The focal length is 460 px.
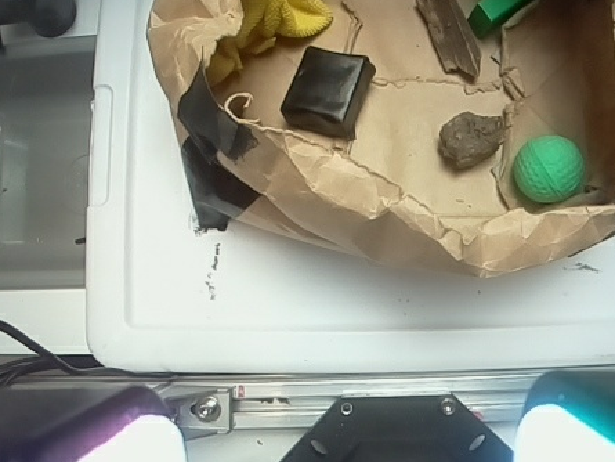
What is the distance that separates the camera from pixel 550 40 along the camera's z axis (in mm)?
294

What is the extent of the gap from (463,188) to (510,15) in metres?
0.114

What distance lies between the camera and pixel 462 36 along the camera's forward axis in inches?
11.31

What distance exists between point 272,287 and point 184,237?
0.067m

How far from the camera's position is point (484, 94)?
0.978 ft

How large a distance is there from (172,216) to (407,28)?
20.2 cm

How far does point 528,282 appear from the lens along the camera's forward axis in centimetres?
27.4

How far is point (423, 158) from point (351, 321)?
11.6 cm

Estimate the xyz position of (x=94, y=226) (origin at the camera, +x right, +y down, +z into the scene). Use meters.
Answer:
(-0.141, -0.003, 0.306)

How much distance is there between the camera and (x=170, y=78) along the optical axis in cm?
20.7

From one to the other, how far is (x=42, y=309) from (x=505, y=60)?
354 millimetres

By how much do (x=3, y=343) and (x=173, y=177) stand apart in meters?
0.165

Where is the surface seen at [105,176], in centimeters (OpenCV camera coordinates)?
(-13.5, -3.7, 31.0)

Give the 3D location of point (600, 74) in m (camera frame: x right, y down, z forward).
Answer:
(0.190, -0.103, 0.281)

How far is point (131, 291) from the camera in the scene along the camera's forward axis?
301 mm

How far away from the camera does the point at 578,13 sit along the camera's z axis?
28.7cm

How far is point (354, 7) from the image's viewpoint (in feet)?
1.017

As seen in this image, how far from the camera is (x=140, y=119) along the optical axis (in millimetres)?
314
